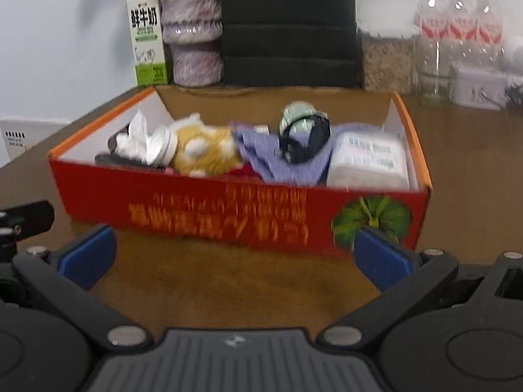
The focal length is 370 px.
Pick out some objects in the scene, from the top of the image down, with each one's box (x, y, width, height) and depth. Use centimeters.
- clear jar: [360, 27, 59, 67]; 61.0 cm
- red cardboard box: [49, 86, 383, 171]; 27.1 cm
- black headphones: [278, 113, 53, 51]; 33.2 cm
- yellow plush toy: [170, 122, 73, 55]; 36.3 cm
- purple cloth: [233, 123, 147, 63]; 32.3 cm
- white round lid: [146, 126, 32, 41]; 36.9 cm
- white plastic container: [326, 131, 84, 60]; 26.9 cm

